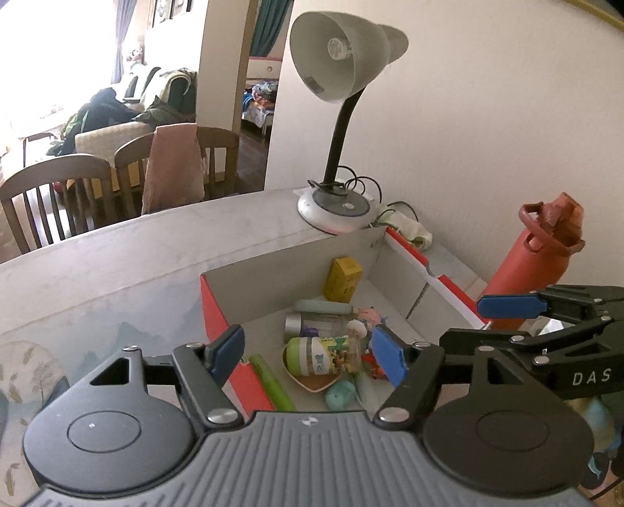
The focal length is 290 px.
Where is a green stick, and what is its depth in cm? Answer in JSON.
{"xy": [272, 382], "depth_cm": 29.6}
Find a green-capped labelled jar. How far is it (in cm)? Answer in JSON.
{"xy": [322, 350], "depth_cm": 29.0}
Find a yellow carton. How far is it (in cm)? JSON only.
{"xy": [344, 279], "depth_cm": 37.1}
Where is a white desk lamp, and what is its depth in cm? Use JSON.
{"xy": [335, 202], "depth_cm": 59.0}
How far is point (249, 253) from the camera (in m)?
0.477
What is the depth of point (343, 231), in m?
0.544
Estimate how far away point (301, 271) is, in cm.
36.6
